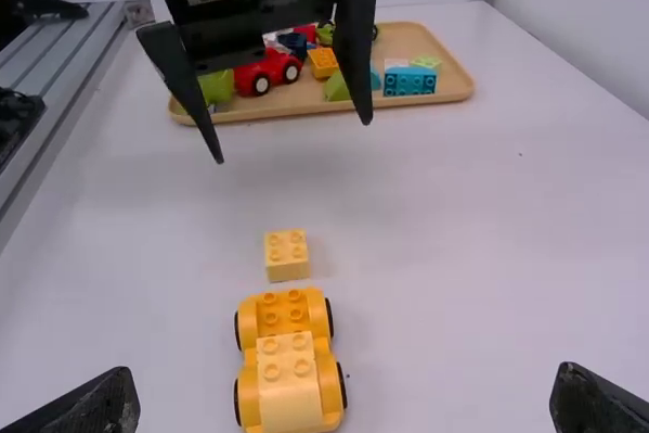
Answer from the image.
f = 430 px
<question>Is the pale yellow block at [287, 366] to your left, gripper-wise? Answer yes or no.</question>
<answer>yes</answer>
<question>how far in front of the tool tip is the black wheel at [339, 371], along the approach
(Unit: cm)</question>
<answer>The black wheel at [339, 371] is 11 cm ahead.</answer>
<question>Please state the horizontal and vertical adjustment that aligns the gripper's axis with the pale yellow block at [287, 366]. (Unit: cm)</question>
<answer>Move 3 cm left and 9 cm down.</answer>
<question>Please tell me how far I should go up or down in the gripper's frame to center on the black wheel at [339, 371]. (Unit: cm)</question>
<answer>Go 10 cm down.</answer>
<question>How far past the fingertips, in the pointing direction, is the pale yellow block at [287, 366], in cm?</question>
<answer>10 cm.</answer>
